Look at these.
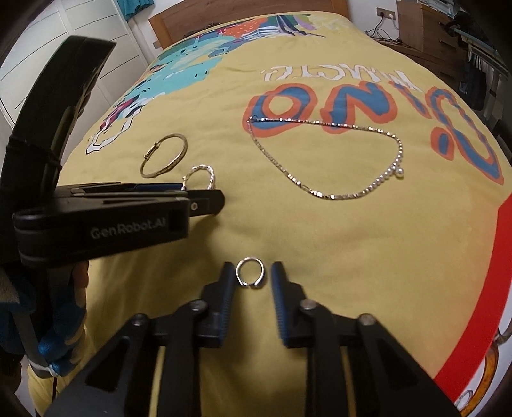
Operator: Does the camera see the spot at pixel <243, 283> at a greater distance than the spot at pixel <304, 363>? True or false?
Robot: true
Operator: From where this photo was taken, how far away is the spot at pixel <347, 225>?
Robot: around 11.4 cm
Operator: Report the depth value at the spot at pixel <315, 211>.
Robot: around 12.5 cm
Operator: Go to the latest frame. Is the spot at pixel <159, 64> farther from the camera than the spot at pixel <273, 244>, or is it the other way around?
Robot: the spot at pixel <159, 64>
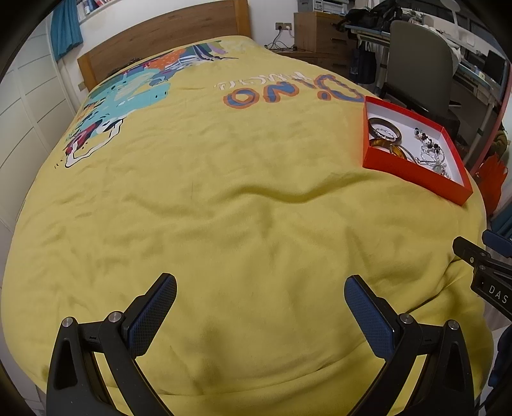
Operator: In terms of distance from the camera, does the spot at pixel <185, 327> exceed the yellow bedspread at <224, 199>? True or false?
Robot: false
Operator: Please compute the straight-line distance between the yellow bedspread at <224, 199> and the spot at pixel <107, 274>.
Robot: around 17.6 cm
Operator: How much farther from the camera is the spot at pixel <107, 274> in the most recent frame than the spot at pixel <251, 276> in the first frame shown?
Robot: 6.5 cm
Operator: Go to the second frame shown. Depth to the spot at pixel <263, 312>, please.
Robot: around 14.9 cm
